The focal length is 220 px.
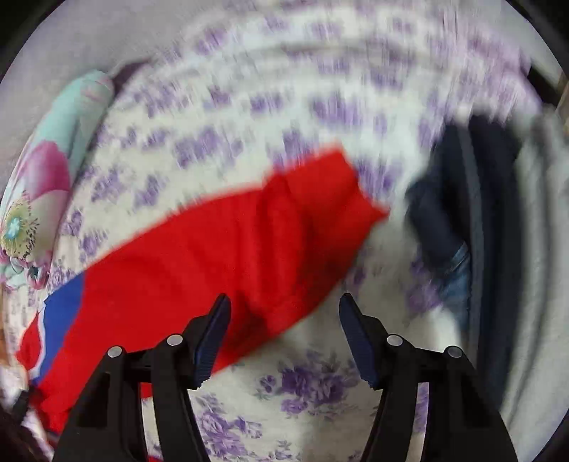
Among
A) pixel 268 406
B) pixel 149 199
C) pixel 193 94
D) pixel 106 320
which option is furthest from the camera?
pixel 193 94

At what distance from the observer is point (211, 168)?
188mm

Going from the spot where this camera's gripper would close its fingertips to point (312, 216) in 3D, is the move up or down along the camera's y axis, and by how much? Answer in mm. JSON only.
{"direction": "up", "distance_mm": 54}

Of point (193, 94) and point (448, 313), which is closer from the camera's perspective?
point (448, 313)

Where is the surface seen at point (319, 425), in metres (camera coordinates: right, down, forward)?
(0.023, 0.120, 0.104)

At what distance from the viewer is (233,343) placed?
0.128 m

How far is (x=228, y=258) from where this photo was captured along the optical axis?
146mm

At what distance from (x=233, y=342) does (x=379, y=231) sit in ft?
0.412

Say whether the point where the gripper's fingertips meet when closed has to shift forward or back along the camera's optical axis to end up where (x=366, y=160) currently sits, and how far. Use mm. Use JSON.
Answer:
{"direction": "forward", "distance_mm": 40}

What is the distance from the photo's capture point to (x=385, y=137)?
0.578 ft

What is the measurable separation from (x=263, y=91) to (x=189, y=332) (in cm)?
25.6

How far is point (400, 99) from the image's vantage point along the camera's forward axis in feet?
0.625

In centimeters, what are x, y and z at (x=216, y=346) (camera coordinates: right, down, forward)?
(-3.1, 4.7, 8.8)

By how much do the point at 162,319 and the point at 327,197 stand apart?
151 mm

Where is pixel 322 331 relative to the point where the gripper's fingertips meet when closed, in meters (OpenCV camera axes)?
(0.023, 0.020, 0.000)

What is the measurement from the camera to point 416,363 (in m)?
0.057

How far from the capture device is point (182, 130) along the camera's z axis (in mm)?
219

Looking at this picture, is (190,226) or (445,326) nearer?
(445,326)

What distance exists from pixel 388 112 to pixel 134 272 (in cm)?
29.0

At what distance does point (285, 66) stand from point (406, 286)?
0.914 feet

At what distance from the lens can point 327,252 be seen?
0.141 m

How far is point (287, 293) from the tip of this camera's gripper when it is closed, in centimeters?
0.6

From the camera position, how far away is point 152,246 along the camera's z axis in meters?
0.159

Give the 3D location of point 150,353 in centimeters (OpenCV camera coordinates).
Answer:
(-5.3, 4.4, 6.7)

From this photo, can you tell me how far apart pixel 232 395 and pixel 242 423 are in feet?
0.076

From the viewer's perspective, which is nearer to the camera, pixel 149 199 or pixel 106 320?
pixel 106 320

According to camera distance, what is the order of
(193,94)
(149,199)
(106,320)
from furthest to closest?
1. (193,94)
2. (149,199)
3. (106,320)
